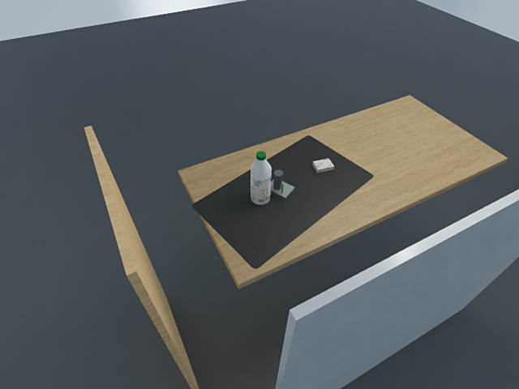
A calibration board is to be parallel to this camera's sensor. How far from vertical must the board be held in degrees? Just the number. 47
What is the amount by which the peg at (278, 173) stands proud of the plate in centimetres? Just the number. 6.9
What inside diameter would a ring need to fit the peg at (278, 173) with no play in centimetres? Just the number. 3.1
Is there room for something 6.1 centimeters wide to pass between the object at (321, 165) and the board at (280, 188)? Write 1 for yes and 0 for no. 1
